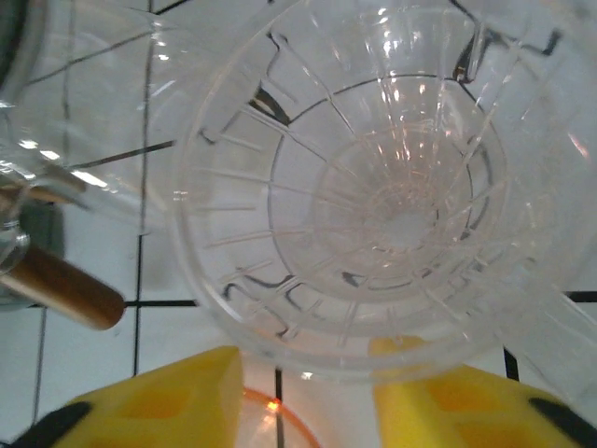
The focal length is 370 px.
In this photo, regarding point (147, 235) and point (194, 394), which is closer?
point (194, 394)

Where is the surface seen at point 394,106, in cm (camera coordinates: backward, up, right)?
(-16.0, 5.3, 4.2)

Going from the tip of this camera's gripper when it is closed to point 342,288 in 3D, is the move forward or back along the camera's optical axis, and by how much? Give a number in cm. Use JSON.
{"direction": "forward", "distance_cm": 7.0}

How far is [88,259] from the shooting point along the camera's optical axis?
256 millimetres

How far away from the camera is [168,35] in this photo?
24.9 centimetres

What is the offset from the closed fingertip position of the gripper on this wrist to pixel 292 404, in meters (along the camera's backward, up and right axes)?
(-0.079, -0.049, -0.005)

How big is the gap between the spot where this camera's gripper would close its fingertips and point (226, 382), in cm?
2.4

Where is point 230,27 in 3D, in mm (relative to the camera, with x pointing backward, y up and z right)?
(-224, 122, -41)

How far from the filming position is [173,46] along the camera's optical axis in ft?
0.806

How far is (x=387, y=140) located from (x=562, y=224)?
0.242 feet

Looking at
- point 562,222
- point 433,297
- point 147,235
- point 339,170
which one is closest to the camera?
point 562,222

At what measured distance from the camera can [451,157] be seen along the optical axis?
150mm

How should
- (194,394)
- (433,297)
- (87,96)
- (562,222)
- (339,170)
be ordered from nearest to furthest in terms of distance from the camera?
(194,394)
(562,222)
(433,297)
(339,170)
(87,96)

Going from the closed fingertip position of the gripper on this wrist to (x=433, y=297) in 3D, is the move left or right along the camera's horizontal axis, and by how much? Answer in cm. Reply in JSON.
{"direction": "right", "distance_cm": 5.3}

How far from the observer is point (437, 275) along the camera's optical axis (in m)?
0.148

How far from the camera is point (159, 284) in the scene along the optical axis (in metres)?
0.221

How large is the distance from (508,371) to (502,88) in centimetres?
10.7

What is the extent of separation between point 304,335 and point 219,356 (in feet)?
0.302

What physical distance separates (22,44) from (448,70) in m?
0.147

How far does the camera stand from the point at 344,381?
16.1 cm

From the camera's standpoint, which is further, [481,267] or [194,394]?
[481,267]

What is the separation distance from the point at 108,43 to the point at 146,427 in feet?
1.006

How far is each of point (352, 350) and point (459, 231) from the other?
0.067 m

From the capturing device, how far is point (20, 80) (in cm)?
10.6

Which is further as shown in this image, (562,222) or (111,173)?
(111,173)

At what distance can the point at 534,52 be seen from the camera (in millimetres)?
139

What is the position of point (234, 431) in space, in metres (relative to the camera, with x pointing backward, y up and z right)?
(-0.085, -0.047, -0.015)
